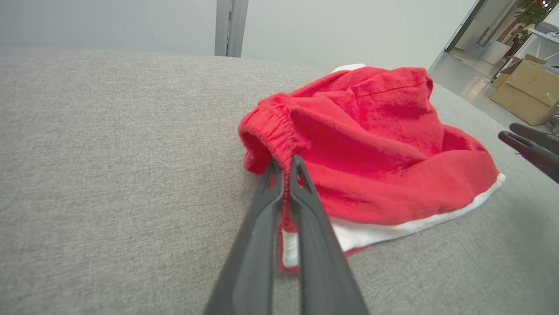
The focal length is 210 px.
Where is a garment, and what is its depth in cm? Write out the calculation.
Position in the image: (402, 173)
Edge pixels: (336, 70), (399, 237)
Size in the image = sqrt((399 - 336)**2 + (237 - 70)**2) = 178 px
Actual size ~ 16.8 cm
Depth = focal length * actual size / size in the image = 210 * 16.8 / 178 = 19.8 cm
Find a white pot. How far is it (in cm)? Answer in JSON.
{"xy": [495, 48], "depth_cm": 351.4}
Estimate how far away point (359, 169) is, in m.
0.171
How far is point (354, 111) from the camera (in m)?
0.210
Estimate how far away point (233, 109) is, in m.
0.212
